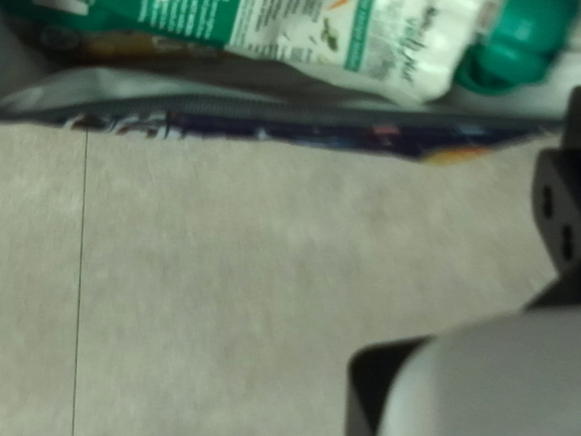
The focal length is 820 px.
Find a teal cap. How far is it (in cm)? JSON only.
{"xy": [506, 61], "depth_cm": 21.8}
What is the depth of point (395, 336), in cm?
38.2
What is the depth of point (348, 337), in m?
0.379
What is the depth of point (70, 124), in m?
0.219
